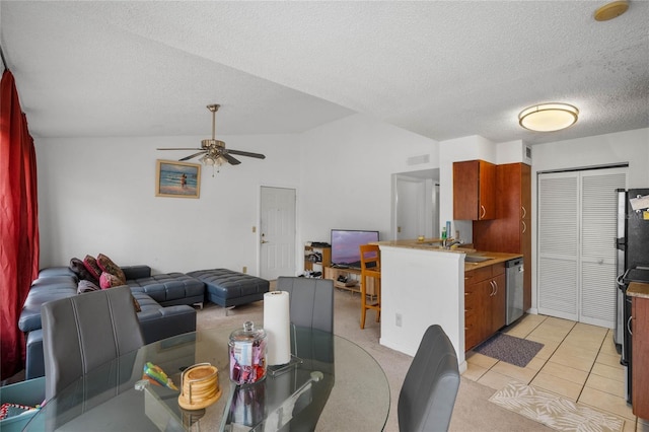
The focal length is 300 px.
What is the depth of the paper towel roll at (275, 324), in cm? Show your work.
Edge pixels: (276, 290), (277, 365)
True size ≈ 33.9 cm
Apparent size = sqrt((277 - 276)^2 + (365 - 290)^2) = 75 px
Distance = focal length * true size / apparent size = 300 * 33.9 / 75 = 135.6 cm
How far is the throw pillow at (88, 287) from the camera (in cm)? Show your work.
Edge pixels: (76, 292), (99, 287)
True size ≈ 20.1 cm
Apparent size = sqrt((99 - 76)^2 + (292 - 287)^2) = 24 px
Distance = focal length * true size / apparent size = 300 * 20.1 / 24 = 251.2 cm
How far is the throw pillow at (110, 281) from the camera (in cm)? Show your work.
Edge pixels: (99, 282), (124, 282)
True size ≈ 23.0 cm
Apparent size = 124 - 99 = 25 px
Distance = focal length * true size / apparent size = 300 * 23.0 / 25 = 276.0 cm
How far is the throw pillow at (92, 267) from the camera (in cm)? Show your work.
Edge pixels: (85, 255), (100, 277)
True size ≈ 31.4 cm
Apparent size = sqrt((100 - 85)^2 + (277 - 255)^2) = 27 px
Distance = focal length * true size / apparent size = 300 * 31.4 / 27 = 348.9 cm
